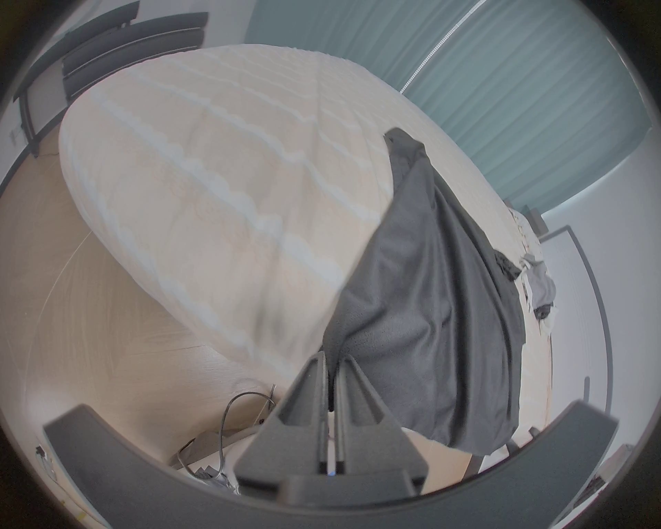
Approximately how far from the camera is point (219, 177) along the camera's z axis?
115 millimetres

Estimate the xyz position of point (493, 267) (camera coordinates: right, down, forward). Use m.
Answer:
(0.303, 0.006, 0.259)

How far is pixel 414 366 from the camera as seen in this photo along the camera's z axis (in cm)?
12.3

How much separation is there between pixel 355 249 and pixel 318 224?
0.116 feet

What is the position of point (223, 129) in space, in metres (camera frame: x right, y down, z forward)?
(-0.102, -0.130, 0.131)

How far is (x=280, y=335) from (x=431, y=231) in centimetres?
19.1

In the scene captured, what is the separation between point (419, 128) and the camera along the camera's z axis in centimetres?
46.4

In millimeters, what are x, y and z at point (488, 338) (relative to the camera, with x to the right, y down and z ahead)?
(223, 104, 188)

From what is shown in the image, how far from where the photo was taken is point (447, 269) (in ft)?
0.625

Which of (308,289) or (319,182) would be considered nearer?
(308,289)

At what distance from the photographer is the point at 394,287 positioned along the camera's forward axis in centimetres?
13.7

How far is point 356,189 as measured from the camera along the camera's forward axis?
172 millimetres

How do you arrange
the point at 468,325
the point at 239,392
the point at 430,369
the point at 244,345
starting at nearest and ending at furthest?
the point at 244,345 < the point at 430,369 < the point at 468,325 < the point at 239,392

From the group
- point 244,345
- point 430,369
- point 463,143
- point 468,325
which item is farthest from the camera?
point 463,143

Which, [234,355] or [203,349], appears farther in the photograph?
[203,349]

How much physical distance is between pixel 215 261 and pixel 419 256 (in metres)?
0.171

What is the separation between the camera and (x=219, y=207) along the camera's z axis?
0.360 ft

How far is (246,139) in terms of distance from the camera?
13.7 centimetres

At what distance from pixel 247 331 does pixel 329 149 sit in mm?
195

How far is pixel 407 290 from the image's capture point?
0.460 feet

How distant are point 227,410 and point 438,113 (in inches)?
80.09

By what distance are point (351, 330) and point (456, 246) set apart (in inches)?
7.38

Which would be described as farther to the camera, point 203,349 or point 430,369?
point 203,349
